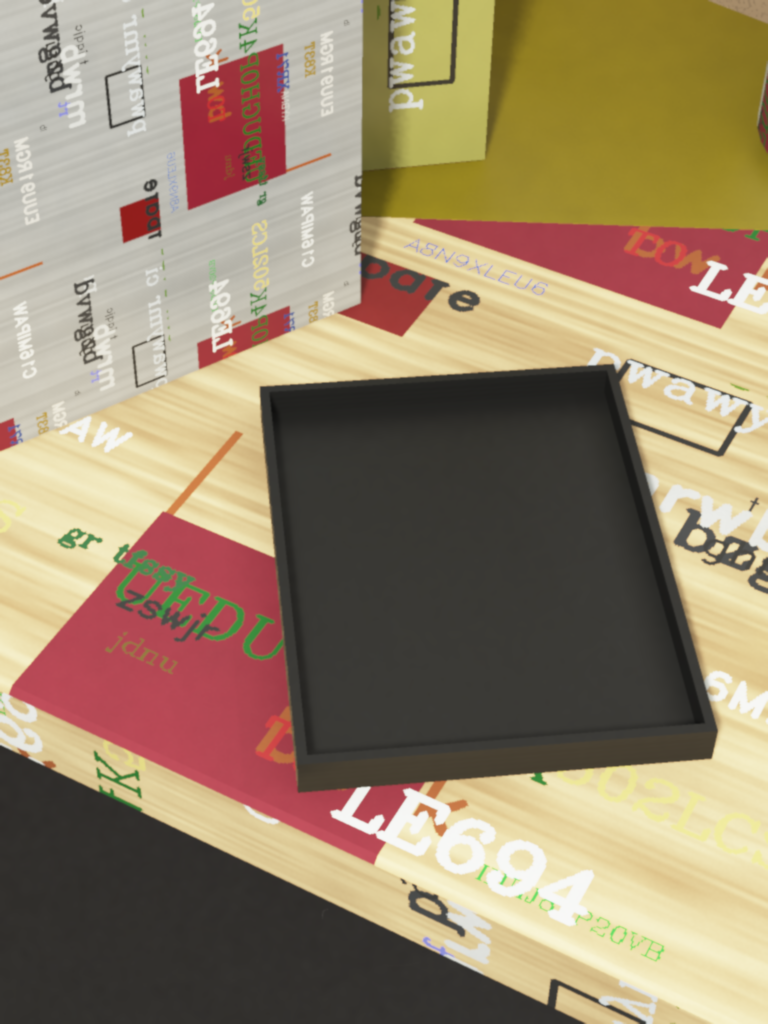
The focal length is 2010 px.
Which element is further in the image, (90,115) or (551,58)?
(551,58)

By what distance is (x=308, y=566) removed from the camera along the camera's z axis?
56.2cm

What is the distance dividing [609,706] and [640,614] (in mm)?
34

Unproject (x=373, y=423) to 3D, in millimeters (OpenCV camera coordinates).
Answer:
(-3, -27, 603)

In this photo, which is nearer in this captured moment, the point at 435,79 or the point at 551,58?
the point at 435,79

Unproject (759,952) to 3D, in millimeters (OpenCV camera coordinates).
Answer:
(90, 106, 482)

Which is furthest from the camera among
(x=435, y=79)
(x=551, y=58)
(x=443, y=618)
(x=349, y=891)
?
(x=551, y=58)

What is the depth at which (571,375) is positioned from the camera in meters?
0.608

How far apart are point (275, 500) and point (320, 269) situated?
0.303 ft

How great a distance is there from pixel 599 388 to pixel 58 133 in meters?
0.183

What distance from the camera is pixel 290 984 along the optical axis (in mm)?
1293

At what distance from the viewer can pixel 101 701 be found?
53.2 centimetres

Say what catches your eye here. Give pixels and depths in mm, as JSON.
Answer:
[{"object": "tray", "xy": [474, 581], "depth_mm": 559}]

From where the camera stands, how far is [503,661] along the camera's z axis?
53.9 centimetres

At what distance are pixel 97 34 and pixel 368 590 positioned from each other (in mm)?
165

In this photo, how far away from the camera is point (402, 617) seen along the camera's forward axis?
1.804 ft

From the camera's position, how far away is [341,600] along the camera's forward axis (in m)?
0.554

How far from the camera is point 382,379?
0.603 meters
